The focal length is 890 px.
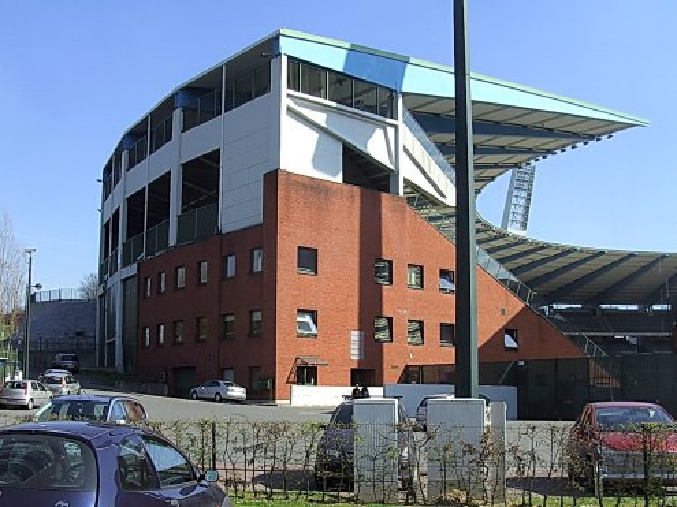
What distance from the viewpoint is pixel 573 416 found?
40.0m

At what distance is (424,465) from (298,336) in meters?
35.7

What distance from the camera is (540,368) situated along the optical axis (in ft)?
139

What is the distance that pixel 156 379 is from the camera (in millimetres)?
59583

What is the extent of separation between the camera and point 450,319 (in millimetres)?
56491

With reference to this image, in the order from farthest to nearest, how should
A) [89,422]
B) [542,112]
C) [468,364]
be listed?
[542,112], [468,364], [89,422]

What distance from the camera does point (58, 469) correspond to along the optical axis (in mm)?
6570

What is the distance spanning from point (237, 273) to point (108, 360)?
27.8 meters

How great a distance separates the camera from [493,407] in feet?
43.9

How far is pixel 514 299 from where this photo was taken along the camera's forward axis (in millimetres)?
58449

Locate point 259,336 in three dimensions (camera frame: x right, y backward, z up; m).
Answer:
(-4.35, -48.92, -4.57)

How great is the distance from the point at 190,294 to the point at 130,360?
1277 cm

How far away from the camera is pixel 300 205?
49.6 meters

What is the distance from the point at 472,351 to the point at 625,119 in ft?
184

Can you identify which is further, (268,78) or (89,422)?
(268,78)

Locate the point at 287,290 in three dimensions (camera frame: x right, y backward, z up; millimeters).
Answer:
(-2737, -48316, -1997)

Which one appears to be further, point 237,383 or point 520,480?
point 237,383

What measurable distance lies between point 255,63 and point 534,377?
24605 millimetres

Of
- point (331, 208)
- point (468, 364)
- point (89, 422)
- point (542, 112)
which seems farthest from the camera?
point (542, 112)

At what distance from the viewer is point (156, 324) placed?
201 ft

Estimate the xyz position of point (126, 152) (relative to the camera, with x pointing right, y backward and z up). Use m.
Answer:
(-16.60, -69.81, 7.92)

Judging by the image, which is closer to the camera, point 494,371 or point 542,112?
point 494,371

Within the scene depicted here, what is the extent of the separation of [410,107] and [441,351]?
16.9 metres
